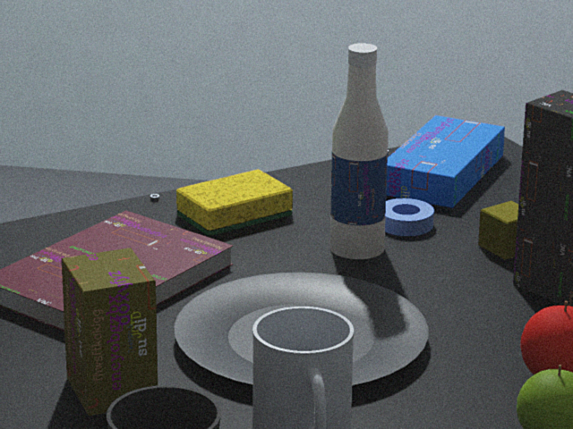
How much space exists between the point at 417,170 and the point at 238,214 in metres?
0.224

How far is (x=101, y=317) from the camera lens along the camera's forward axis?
1.540 m

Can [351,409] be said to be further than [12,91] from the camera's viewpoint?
No

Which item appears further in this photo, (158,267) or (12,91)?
(12,91)

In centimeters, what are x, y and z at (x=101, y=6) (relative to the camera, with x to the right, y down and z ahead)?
(-46.0, -51.8, 432.3)

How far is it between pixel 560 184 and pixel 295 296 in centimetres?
29.2

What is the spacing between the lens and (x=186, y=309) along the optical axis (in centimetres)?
174.0

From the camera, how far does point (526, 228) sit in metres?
1.795

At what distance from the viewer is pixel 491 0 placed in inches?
163.41

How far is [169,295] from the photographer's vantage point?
179.5 cm

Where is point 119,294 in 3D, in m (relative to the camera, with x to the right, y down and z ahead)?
(-0.148, 0.071, 1.537)

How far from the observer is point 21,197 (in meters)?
4.352

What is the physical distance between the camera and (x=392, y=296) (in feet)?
5.816

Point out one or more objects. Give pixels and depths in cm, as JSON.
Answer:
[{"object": "bottle", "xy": [359, 163], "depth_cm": 184.2}, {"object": "sponge", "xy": [234, 202], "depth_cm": 194.4}]

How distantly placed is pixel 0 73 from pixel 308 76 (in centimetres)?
79.7

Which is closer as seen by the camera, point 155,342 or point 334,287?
point 155,342

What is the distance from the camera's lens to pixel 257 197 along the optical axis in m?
1.959

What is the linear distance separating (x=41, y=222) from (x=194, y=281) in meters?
0.238
